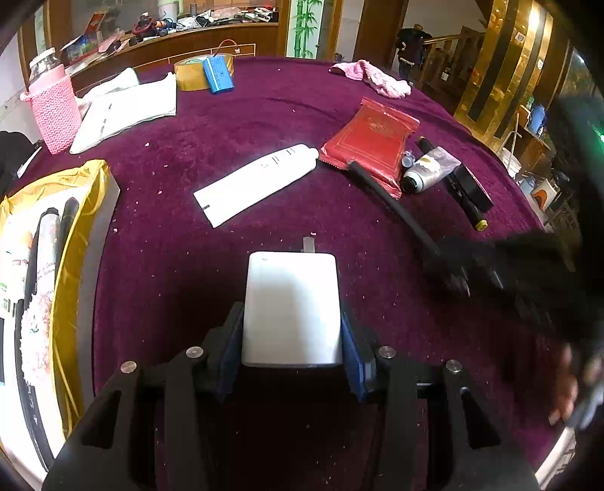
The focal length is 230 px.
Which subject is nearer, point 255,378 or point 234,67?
point 255,378

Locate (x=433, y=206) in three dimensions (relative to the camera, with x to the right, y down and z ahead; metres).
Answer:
(0.137, -0.040, 0.190)

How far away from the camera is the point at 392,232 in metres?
0.167

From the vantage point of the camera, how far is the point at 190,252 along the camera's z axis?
0.143 meters

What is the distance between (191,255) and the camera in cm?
14.2

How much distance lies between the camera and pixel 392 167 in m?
0.186

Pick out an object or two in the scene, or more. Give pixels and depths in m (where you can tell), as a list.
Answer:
- flat white tube (261,181): 0.174 m
- pink knitted sleeve (52,110)
- white plug adapter (291,306): 0.102 m
- round table (264,113): 0.255 m
- blue battery pack (217,74): 0.271 m
- pink cloth (373,77): 0.361 m

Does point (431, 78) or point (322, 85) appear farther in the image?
point (431, 78)

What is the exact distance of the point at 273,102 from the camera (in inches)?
10.88

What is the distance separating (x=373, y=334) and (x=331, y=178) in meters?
0.143

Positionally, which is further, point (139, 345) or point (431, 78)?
point (431, 78)

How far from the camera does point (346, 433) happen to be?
3.65 inches

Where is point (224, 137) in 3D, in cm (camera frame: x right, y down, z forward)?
(-7.0, -11.6, 21.8)

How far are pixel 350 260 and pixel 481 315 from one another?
0.400 feet

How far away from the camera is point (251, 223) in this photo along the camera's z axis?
160 millimetres

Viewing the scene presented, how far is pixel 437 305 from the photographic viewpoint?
0.137m

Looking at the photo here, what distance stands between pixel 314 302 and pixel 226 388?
5.4 cm

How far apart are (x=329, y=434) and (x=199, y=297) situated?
108mm
